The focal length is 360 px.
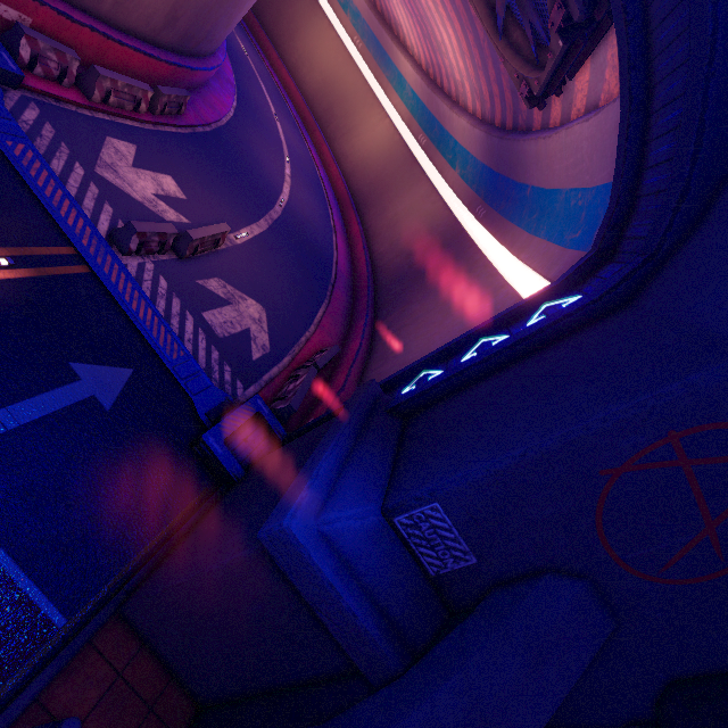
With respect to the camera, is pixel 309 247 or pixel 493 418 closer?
pixel 493 418

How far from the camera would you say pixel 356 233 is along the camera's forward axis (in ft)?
95.7

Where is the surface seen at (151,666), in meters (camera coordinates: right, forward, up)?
(-3.21, 5.50, -4.56)

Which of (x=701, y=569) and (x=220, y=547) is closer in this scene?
(x=701, y=569)

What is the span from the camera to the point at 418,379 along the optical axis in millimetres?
8211

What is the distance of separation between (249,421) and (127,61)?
1357cm

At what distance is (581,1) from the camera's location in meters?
6.75

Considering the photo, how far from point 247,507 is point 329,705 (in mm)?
2820

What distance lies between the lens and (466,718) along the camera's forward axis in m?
3.47

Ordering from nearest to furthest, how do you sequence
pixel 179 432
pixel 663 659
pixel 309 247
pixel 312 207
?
pixel 663 659, pixel 179 432, pixel 309 247, pixel 312 207

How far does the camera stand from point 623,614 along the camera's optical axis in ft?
13.0

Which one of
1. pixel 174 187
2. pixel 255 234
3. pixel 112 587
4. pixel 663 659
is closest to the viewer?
pixel 663 659

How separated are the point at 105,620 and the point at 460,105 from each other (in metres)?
29.5

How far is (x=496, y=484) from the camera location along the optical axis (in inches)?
152

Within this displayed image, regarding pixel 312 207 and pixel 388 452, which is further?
pixel 312 207

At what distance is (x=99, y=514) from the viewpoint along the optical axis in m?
6.09

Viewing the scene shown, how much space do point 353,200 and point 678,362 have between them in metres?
33.4

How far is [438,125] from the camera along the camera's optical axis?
27.6 metres

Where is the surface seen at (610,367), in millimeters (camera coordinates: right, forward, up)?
(2751, 4066, -44)

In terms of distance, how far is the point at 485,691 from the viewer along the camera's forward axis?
3.54 m

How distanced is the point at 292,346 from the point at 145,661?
1007cm

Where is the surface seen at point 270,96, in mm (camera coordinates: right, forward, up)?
(-8532, 33094, 24355)

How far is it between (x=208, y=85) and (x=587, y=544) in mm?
26716
